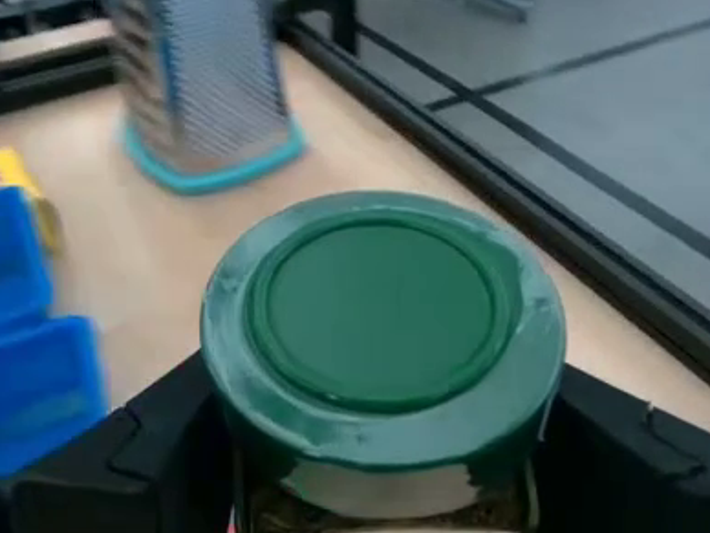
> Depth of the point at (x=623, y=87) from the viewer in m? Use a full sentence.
Seen from the camera, the point at (x=623, y=87) lies at a depth of 2.24 m.
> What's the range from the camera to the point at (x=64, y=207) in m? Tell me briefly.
The camera depth at the point at (x=64, y=207) is 0.40 m.
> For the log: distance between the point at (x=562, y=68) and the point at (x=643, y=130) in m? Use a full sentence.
The Euclidean distance from the point at (x=562, y=68) to the point at (x=643, y=130) measures 0.50 m.
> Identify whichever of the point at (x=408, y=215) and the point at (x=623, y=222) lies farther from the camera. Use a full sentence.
When the point at (x=408, y=215) and the point at (x=623, y=222) are compared by camera distance, the farther is the point at (x=623, y=222).
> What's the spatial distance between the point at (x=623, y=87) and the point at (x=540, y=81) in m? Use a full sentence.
The point at (x=540, y=81) lies at a distance from the point at (x=623, y=87) of about 0.29 m.
